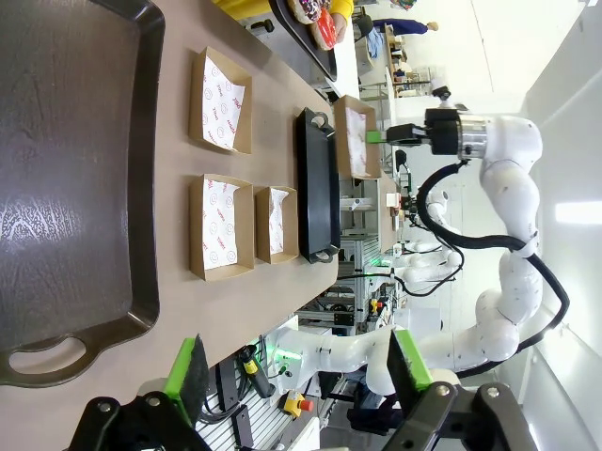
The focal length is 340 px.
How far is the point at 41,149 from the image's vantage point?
240mm

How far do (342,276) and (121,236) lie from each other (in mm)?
2311

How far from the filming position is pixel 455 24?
3.791m

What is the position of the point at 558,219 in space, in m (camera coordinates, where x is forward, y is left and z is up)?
(2.759, -2.615, 0.110)

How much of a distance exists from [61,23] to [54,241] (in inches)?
8.63

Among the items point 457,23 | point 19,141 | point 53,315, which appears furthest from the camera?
point 457,23

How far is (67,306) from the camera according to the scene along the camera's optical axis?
0.266 meters

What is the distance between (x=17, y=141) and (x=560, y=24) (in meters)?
5.155

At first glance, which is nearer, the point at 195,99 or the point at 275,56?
the point at 195,99

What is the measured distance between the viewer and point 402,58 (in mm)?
4136

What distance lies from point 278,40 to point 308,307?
75.41 inches

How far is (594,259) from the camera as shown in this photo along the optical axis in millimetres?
2032

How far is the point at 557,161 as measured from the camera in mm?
2733

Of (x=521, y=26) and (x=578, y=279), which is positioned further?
(x=521, y=26)

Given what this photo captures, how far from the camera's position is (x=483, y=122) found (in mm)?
546

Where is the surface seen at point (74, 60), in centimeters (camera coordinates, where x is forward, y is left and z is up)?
(26.0, 22.8, 17.2)

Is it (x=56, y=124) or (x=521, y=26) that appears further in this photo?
(x=521, y=26)

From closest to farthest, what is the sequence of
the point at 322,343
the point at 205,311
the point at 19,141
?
1. the point at 19,141
2. the point at 205,311
3. the point at 322,343

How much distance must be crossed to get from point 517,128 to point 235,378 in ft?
2.734

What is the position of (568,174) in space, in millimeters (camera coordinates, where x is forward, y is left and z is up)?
(2504, -2559, 534)

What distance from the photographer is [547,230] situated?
298.7 centimetres

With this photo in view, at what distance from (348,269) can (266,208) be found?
2.052m

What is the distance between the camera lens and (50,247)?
252 mm
